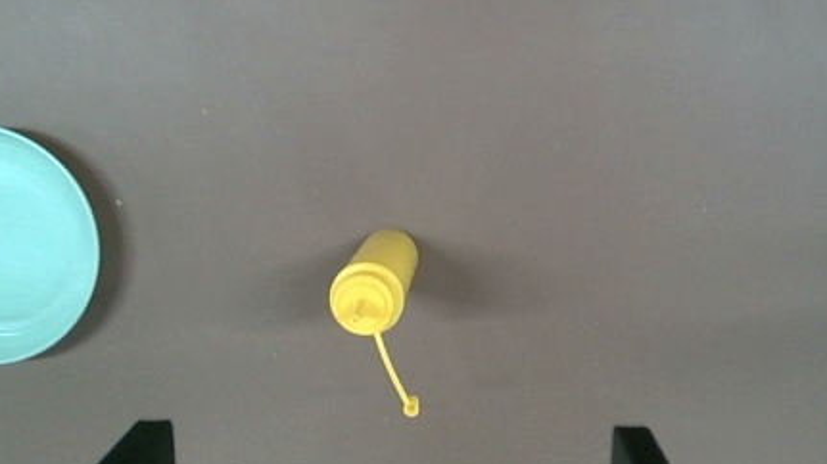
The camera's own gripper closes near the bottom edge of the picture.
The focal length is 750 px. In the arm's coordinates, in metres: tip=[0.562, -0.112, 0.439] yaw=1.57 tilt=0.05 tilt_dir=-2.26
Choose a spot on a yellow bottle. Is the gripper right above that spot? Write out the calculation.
Yellow bottle: pixel (371, 288)
Going straight down, the gripper lands at: (453, 200)
Error right in the image ≈ -0.048 m
Error up in the image ≈ -0.037 m
Image right, in the arm's axes = (cos(yaw), sin(yaw)) = (cos(1.57), sin(1.57)) = (0.001, 1.000)
Image up, in the arm's axes = (-sin(yaw), cos(yaw)) = (-1.000, 0.001)
Move = error right * image right + error up * image up = -0.048 * (0.001, 1.000) + (-0.037) * (-1.000, 0.001) = (0.037, -0.048) m
Target = tip + move = (0.562, -0.112) + (0.037, -0.048) = (0.599, -0.160) m
Distance to move = sqrt(0.037^2 + (-0.048)^2) = 0.061 m
Lined up (within 0.02 m)? 0.061 >= 0.02, so no
